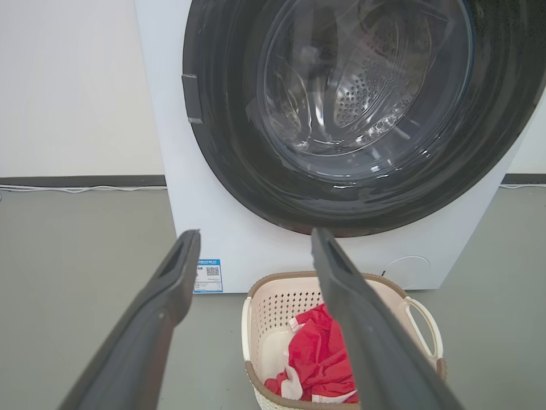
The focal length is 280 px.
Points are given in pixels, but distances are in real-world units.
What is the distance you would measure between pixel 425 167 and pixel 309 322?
1.174 feet

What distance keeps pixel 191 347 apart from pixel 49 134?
1053 mm

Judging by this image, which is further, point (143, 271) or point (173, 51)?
point (143, 271)

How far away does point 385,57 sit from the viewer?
0.426 metres

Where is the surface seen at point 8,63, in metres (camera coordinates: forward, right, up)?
(0.897, -0.939, 0.502)

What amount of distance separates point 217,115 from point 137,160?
90.9 centimetres

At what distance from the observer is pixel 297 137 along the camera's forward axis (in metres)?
0.482

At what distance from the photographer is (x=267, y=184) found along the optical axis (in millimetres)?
480

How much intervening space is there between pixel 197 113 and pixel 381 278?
0.457 meters

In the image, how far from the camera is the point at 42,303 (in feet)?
2.256

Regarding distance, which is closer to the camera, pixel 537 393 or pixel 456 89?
pixel 456 89

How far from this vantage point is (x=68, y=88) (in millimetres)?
970

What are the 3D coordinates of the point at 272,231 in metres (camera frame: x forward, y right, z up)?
(0.571, -0.003, -0.053)

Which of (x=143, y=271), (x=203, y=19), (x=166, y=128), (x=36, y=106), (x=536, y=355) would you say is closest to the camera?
(x=203, y=19)

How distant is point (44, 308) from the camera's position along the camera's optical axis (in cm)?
67.7

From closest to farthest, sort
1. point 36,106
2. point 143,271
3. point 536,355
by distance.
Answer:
point 536,355
point 143,271
point 36,106

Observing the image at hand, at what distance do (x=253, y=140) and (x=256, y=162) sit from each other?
37 millimetres

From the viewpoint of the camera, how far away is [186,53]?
36.1 cm

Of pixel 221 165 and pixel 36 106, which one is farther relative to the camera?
pixel 36 106

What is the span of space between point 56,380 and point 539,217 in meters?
1.459

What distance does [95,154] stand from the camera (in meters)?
1.136

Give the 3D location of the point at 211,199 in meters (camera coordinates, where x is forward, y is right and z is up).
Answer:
(0.521, -0.116, 0.010)

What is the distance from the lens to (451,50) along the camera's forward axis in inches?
15.38
